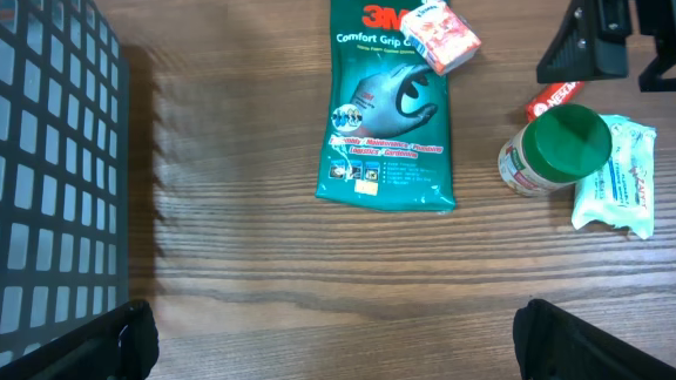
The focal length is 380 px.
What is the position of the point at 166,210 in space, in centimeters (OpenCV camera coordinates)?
(-17.9, 2.1, 39.8)

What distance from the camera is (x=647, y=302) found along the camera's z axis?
366mm

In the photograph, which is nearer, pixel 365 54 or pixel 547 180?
pixel 547 180

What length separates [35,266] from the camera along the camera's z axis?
236 millimetres

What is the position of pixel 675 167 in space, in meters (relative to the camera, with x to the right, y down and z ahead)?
(0.358, -0.024, 0.396)

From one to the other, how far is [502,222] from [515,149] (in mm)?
79

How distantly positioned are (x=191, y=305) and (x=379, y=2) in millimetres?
383

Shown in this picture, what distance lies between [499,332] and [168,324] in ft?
1.05

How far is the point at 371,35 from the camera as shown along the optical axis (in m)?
0.42

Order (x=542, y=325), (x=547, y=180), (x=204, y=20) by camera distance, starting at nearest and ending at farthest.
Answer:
(x=542, y=325) → (x=547, y=180) → (x=204, y=20)

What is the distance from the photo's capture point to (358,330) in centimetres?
36.7

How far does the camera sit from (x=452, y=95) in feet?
1.38

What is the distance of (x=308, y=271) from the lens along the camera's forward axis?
380mm

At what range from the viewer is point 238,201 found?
39.8 centimetres

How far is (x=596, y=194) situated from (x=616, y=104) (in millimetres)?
126

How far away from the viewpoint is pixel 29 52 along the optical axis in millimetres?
247

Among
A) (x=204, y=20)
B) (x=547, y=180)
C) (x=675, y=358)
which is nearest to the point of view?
(x=547, y=180)

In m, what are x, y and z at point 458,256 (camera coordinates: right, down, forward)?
(0.120, 0.066, 0.380)

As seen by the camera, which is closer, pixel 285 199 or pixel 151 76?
pixel 285 199

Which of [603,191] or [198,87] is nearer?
[603,191]

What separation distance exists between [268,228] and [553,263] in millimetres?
288

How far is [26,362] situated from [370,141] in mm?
341

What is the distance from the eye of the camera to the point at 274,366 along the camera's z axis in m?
0.36
